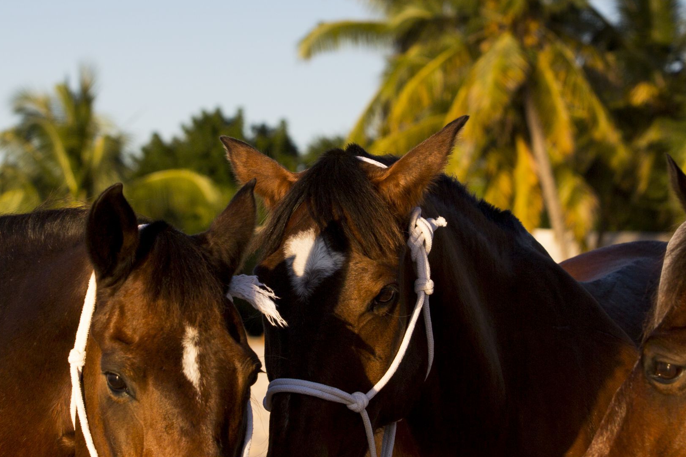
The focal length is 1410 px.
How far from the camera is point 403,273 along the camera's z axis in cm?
332

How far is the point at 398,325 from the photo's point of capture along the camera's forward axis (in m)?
3.28

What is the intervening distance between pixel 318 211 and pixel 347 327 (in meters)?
0.28

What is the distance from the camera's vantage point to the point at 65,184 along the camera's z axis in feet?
96.5

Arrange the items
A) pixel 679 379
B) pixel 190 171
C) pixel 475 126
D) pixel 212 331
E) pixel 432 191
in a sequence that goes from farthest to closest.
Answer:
pixel 190 171
pixel 475 126
pixel 432 191
pixel 212 331
pixel 679 379

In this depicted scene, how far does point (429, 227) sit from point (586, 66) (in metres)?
28.0

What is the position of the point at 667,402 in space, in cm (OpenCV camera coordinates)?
(57, 30, 246)

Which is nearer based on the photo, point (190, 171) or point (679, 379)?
point (679, 379)

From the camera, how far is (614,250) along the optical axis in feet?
19.5

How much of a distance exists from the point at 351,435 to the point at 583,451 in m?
0.71

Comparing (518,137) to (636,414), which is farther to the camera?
(518,137)

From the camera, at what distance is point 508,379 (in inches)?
144

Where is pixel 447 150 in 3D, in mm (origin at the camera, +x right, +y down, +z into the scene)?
(256, -192, 3454)

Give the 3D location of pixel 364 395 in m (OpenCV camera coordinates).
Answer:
(0.05, 0.37, 3.15)

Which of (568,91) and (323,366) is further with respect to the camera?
(568,91)

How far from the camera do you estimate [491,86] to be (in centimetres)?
2693

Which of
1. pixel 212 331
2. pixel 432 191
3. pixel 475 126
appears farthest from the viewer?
pixel 475 126

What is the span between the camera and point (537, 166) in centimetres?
2855

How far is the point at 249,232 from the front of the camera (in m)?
3.25

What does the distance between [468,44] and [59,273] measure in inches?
1020

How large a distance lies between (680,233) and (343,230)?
0.85 meters

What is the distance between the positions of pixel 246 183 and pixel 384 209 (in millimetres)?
443

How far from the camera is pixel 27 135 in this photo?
30613 mm
